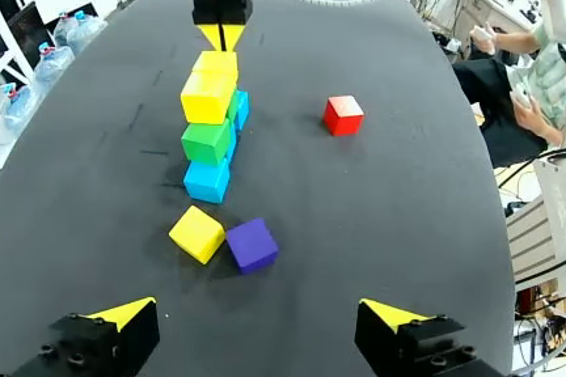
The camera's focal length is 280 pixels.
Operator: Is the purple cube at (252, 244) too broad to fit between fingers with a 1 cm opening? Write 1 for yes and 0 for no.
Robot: 1
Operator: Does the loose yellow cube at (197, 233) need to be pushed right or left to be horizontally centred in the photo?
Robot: right
